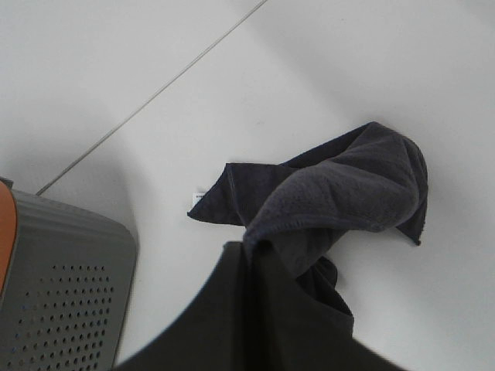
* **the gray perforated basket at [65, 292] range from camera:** 33.7 centimeters
